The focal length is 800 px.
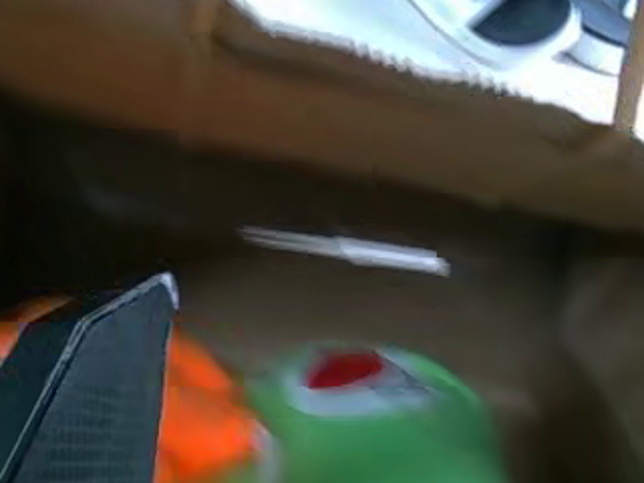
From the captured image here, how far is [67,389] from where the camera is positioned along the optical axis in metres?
0.07

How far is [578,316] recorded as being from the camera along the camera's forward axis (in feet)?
0.89

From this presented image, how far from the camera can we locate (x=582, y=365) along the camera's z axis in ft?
0.87

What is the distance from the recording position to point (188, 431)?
189mm

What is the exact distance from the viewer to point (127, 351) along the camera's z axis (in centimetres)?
9.1

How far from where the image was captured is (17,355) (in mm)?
78

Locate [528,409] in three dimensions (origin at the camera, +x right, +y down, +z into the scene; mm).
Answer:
(72, 58, 274)

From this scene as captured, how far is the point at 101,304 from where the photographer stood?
0.09 metres

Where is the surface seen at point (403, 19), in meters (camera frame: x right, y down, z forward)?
(0.067, -0.180, 0.639)

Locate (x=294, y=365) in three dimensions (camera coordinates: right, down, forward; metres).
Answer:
(-0.007, 0.034, 0.221)

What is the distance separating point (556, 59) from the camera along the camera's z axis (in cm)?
63.3

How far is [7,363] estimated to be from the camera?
0.254ft
